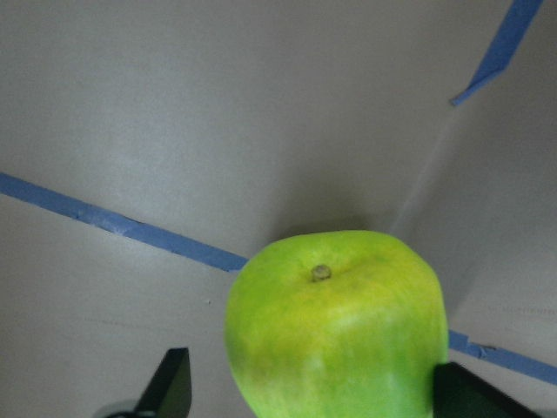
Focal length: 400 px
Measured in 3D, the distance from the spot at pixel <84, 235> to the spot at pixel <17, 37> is 8.6 cm.
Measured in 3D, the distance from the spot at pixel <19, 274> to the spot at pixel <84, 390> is 7.4 cm.
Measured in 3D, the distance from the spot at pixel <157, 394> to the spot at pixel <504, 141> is 15.6 cm.
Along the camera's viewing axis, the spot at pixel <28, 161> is 17.7 cm out.
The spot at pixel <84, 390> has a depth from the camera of 22.1 cm.
